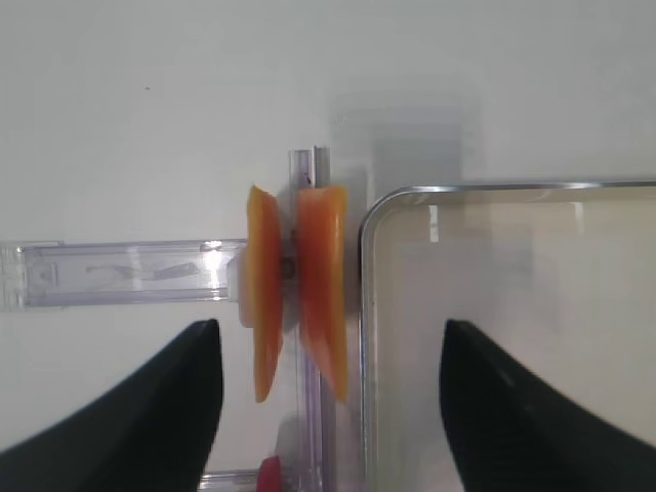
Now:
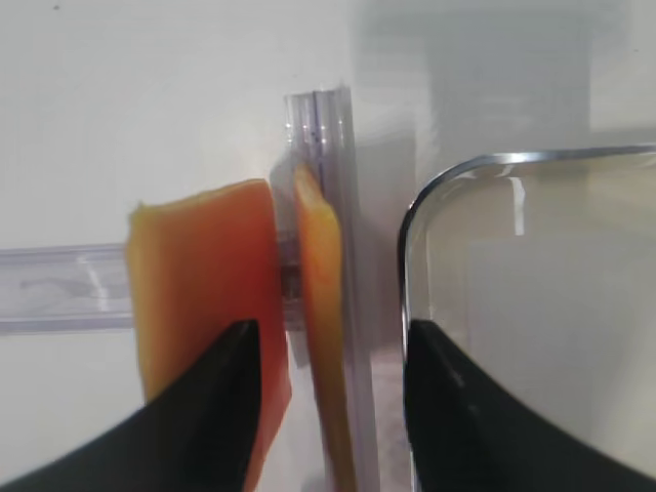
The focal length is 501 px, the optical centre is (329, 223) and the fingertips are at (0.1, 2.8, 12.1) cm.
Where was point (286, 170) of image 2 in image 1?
[286, 197]
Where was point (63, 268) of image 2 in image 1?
[120, 257]
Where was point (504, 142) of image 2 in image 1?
[420, 184]
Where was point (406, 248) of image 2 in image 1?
[362, 243]
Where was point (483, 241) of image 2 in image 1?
[409, 245]
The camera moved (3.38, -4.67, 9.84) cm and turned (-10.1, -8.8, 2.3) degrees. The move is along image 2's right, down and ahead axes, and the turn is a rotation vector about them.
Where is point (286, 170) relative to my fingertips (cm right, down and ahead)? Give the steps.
In image 1: (286, 197)
Lens distortion: small
Corrected for the turn = (286, 197) rotated by (10.1, 8.8, -2.3) degrees = (360, 107)
Parallax in x = 360 − 286 = 74 px
Pixels from centre = 360 − 329 = 31 px
Depth = (focal length × move right − pixels from centre × move ahead) / parallax = (501 × 3.38 − 31 × 9.84) / 74 = (1693.38 − 305.04) / 74 = 1388.34 / 74 = 18.8 cm
Right of the camera = (x − centre x) × depth / focal length = (286 − 329) × 18.8 / 501 = -1.6 cm
Down from the camera = (y − centre y) × depth / focal length = (170 − 223) × 18.8 / 501 = -2.0 cm
Offset = (right, down, depth) − fingertips = (-1.6, -2.0, 18.8) − (0.1, 2.8, 12.1) = (-1.7, -4.8, 6.7) cm
Between the fingers? no
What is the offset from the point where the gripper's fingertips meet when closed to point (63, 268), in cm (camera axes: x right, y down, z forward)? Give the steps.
In image 1: (120, 257)
Lens distortion: small
Corrected for the turn = (120, 257) rotated by (10.1, 8.8, -2.3) degrees = (205, 175)
Parallax in x = 205 − 63 = 142 px
Pixels from centre = 205 − 329 = -124 px
Depth = (focal length × move right − pixels from centre × move ahead) / parallax = (501 × 3.38 − (-124) × 9.84) / 142 = (1693.38 − (-1220.16)) / 142 = 2913.54 / 142 = 20.5 cm
Right of the camera = (x − centre x) × depth / focal length = (63 − 329) × 20.5 / 501 = -10.9 cm
Down from the camera = (y − centre y) × depth / focal length = (268 − 223) × 20.5 / 501 = 1.8 cm
Offset = (right, down, depth) − fingertips = (-10.9, 1.8, 20.5) − (0.1, 2.8, 12.1) = (-11.0, -1.0, 8.4) cm
Between the fingers? no
